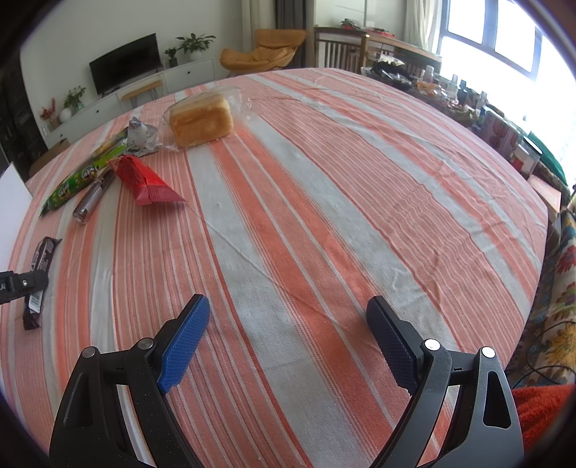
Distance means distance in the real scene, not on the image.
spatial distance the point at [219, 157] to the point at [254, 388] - 8.0 in
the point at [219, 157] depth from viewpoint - 8.2 in
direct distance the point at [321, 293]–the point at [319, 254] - 1.1 in
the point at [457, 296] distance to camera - 4.5 in
